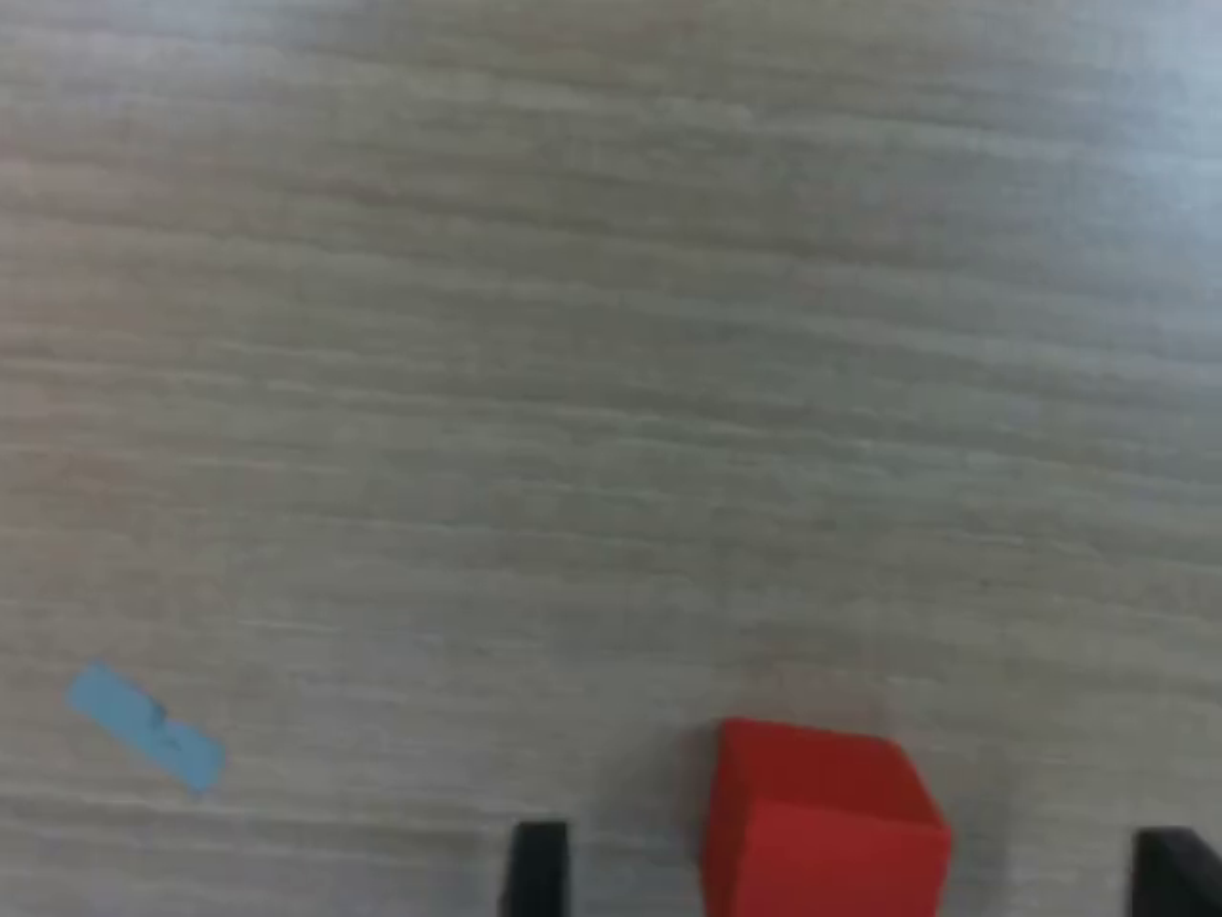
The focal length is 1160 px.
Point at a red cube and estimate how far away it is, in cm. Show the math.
Location: (825, 822)
Opposite edges: (711, 818), (942, 818)
Span in pixels = 942 − 711 = 231 px
True span ≈ 3.2 cm
Depth = focal length × true span / span in pixels = 1160 × 3.2 / 231 = 16.1 cm
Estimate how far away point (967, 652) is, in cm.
16.9
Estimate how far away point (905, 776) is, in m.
0.160
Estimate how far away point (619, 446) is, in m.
0.162
